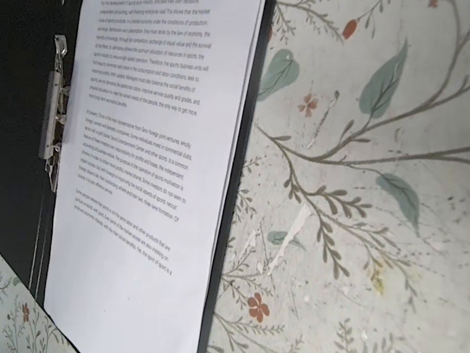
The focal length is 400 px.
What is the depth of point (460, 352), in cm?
14.8
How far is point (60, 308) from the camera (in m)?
0.358
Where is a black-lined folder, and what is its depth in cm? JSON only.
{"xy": [128, 35], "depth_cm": 30.2}
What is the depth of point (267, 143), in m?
0.212
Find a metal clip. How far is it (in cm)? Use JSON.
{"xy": [57, 93], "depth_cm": 34.0}
